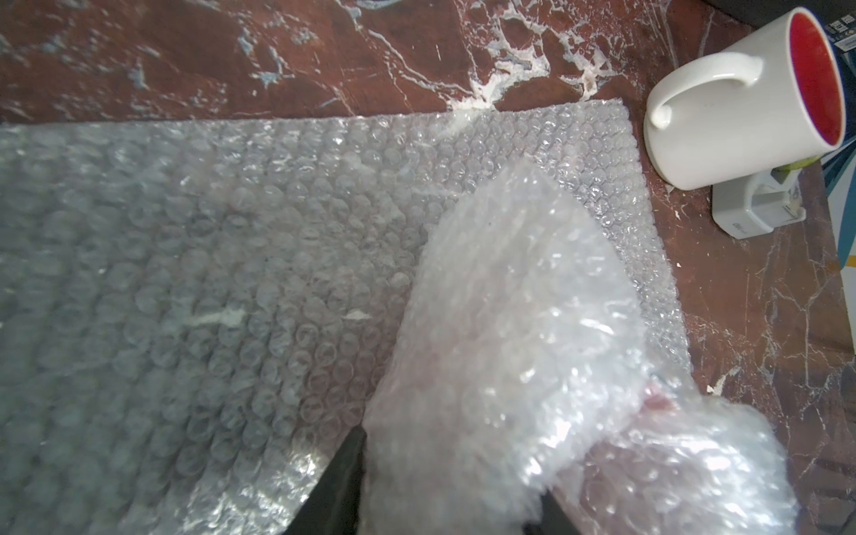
(1) Could you tell me how far to the left or right the grey tape dispenser @ <759, 208> is from the fingers? Report lengths in centimetres. Count right as positive.
Solution: 28.2
(2) Along the approach direction, how far must the gripper still advance to reach the grey tape dispenser @ <759, 208>? Report lengths in centimetres.
Solution: 18.4
